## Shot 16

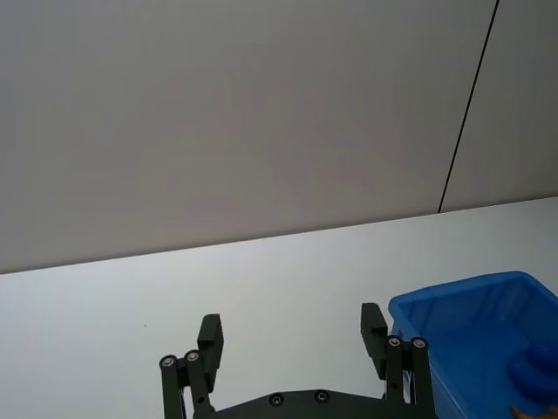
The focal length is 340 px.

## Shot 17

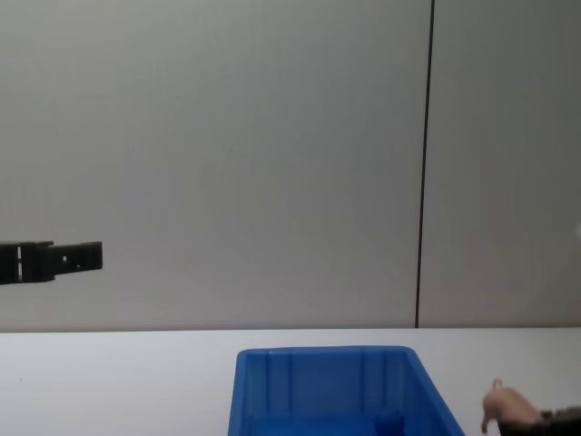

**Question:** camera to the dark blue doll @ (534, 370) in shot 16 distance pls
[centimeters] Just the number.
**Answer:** 33.2

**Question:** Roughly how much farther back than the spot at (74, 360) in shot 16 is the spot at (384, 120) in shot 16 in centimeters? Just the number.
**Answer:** 14.4

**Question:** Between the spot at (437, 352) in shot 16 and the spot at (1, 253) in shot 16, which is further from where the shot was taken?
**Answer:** spot at (1, 253) in shot 16

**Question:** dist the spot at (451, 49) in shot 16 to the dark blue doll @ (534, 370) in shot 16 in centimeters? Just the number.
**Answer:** 40.3

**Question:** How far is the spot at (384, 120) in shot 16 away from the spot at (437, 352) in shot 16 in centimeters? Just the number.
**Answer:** 31.5

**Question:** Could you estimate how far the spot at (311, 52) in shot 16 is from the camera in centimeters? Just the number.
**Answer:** 43.0

